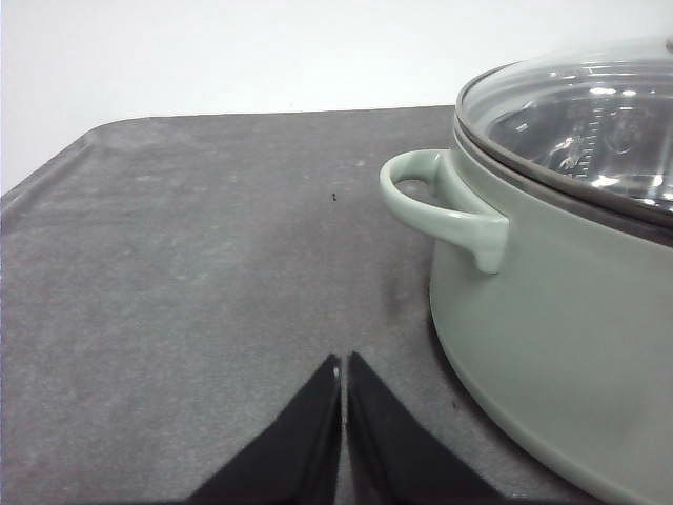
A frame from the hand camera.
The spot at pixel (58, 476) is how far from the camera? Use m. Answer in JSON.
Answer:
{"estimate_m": 0.236}
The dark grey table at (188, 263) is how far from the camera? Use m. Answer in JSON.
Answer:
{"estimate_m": 0.390}
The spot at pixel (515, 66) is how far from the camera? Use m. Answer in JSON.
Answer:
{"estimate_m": 0.283}
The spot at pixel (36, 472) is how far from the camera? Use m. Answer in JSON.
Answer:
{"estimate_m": 0.237}
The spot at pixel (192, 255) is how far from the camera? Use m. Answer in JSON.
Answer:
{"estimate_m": 0.400}
